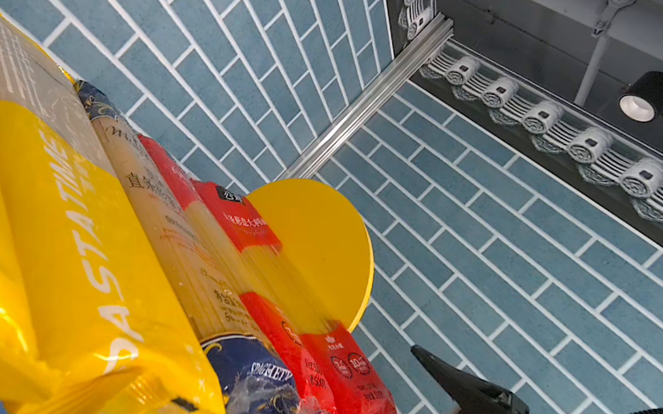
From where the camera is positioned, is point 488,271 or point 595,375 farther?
point 488,271

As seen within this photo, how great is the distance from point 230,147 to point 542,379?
0.55 meters

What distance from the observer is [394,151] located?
810mm

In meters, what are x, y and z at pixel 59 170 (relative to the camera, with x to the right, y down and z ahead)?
(-0.114, -0.014, 0.161)

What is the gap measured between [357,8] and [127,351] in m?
0.66

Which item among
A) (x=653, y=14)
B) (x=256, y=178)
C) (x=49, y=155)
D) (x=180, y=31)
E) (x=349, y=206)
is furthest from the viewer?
(x=653, y=14)

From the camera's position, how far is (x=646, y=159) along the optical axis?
2.286 ft

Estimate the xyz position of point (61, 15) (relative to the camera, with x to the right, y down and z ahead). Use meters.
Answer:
(-0.268, -0.177, 0.384)

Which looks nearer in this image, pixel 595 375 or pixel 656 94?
pixel 595 375

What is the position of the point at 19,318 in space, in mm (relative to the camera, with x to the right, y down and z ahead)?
(-68, 23, 82)

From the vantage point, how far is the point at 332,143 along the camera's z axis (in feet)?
2.73

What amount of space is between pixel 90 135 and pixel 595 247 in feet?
2.23

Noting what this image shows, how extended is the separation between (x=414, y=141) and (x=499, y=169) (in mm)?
145

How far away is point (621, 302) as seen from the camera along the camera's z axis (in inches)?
25.40

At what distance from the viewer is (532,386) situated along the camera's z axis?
2.083 feet

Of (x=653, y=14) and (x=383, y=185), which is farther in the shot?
(x=653, y=14)

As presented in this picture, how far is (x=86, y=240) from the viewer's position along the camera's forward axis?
0.445ft

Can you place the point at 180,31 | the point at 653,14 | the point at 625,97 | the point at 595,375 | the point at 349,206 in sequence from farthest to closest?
the point at 625,97
the point at 653,14
the point at 595,375
the point at 180,31
the point at 349,206

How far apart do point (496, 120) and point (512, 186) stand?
0.381 ft

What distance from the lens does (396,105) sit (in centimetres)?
84.3

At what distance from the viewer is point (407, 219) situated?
2.492 feet

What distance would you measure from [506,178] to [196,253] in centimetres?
62.2

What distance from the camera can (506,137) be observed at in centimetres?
76.6
